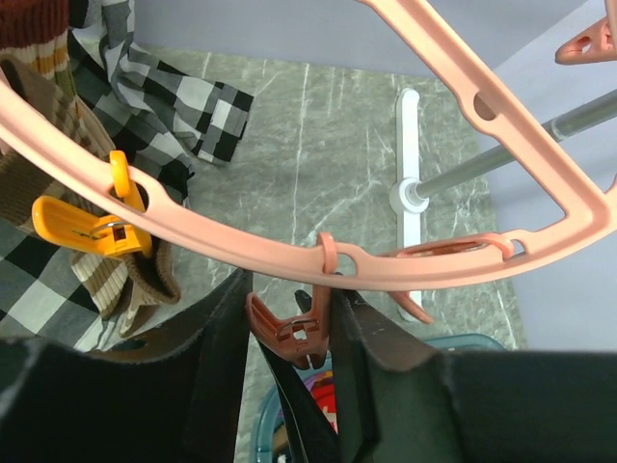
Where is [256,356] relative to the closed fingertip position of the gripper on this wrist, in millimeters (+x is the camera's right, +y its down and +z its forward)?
(-55, 130, 306)

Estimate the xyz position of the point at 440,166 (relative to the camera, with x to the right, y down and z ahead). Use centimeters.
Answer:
(22.8, -11.6, 64.6)

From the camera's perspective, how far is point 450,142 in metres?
0.668

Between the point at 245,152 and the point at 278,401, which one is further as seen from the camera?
the point at 245,152

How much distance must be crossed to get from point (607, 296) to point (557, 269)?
3.05 inches

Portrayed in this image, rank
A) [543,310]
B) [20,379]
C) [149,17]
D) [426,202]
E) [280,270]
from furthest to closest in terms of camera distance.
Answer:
[543,310]
[426,202]
[149,17]
[280,270]
[20,379]

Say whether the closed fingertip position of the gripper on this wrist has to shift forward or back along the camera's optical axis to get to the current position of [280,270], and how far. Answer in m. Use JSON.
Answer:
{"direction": "back", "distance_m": 0.035}

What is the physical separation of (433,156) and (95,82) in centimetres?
50.7

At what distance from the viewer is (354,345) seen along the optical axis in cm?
8.1

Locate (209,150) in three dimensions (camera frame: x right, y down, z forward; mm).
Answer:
(-125, -106, 481)

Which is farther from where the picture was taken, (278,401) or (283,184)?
(283,184)

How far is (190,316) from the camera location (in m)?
0.093

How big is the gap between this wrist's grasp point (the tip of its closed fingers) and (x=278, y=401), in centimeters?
27.1

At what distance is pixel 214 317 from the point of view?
0.304ft

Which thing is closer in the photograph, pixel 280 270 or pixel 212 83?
pixel 280 270

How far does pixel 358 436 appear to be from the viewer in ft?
0.248

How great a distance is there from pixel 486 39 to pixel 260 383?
0.619 meters

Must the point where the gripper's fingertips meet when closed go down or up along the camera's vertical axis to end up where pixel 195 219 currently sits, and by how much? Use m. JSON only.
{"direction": "up", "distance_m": 0.022}

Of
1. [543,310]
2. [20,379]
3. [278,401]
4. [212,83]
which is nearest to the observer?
[20,379]

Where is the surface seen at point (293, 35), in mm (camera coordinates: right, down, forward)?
(-19, -275, 519)

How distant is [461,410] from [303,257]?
0.083 meters

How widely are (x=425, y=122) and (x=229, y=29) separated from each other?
1.169 ft

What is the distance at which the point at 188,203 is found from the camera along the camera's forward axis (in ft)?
1.515

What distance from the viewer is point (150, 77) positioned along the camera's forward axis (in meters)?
0.457

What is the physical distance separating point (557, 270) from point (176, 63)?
65.8 cm

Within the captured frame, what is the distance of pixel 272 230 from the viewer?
0.498m

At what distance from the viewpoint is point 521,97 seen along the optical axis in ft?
2.132
